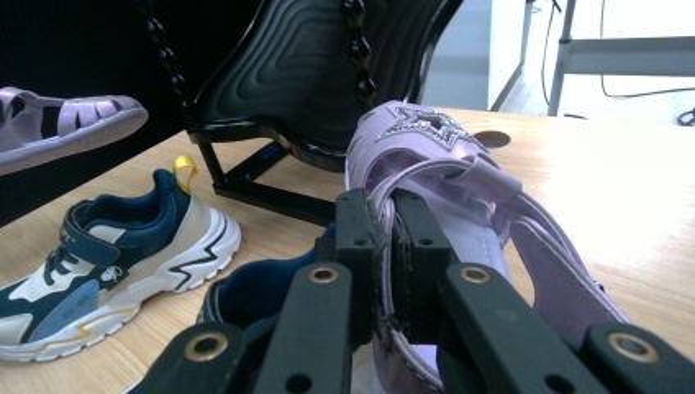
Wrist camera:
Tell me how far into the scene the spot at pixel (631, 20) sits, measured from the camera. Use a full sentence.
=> From where the picture was taken, the spot at pixel (631, 20) is about 1.497 meters away.
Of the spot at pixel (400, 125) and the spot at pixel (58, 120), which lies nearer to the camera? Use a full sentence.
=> Of the spot at pixel (400, 125) and the spot at pixel (58, 120), the one in front from the camera's view is the spot at pixel (400, 125).
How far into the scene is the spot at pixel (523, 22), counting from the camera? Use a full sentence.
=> The photo places the spot at pixel (523, 22) at a depth of 2.112 meters.
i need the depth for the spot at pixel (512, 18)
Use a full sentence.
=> The range from the camera to the spot at pixel (512, 18) is 1.851 meters.
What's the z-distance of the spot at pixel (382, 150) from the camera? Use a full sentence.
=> The distance from the camera to the spot at pixel (382, 150) is 0.134 meters.
